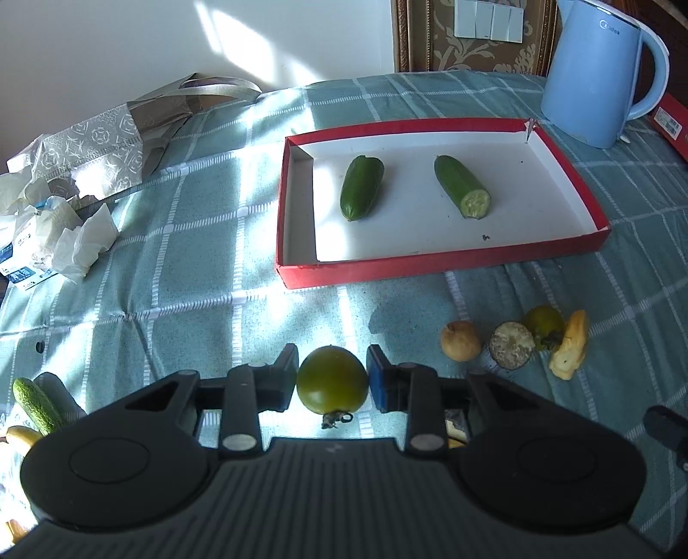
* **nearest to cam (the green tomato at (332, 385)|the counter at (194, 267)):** the green tomato
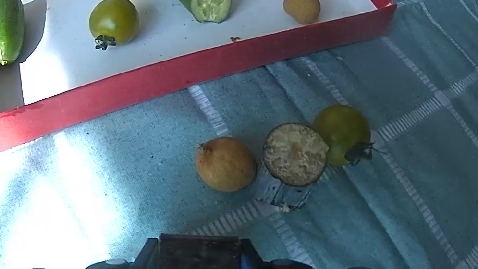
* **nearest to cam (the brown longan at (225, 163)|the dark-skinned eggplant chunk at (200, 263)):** the dark-skinned eggplant chunk
